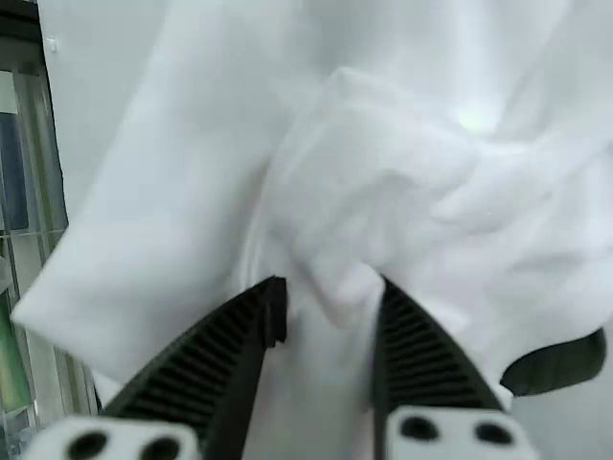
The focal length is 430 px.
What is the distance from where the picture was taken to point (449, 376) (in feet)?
0.299

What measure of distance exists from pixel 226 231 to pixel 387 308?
0.272ft

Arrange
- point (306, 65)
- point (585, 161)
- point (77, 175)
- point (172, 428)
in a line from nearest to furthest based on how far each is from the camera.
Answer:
1. point (172, 428)
2. point (585, 161)
3. point (306, 65)
4. point (77, 175)

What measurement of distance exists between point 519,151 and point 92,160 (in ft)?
1.001

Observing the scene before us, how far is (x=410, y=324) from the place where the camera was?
0.357ft

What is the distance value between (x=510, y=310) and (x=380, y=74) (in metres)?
0.092

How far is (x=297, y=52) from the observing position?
173mm

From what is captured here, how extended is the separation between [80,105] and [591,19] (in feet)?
1.089

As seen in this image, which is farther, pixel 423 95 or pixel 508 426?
pixel 423 95

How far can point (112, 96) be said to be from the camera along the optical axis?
305 millimetres

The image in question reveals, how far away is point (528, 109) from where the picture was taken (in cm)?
13.7

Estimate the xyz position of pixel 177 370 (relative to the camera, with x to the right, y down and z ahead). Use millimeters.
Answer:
(-28, 30, 93)

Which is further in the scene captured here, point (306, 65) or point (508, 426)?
point (306, 65)

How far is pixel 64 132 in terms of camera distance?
0.356 meters

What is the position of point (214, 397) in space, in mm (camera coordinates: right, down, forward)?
(-19, 34, 88)

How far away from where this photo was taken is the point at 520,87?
13.9cm

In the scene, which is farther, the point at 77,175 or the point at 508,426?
the point at 77,175

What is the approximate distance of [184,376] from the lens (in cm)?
9.2

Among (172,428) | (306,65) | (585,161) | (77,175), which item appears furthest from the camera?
(77,175)

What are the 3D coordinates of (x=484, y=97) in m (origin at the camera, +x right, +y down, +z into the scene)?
(0.059, -0.044, 0.144)

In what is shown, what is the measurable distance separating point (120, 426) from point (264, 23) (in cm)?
16.0

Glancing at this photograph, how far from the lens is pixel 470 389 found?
0.087 metres

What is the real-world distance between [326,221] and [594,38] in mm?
98
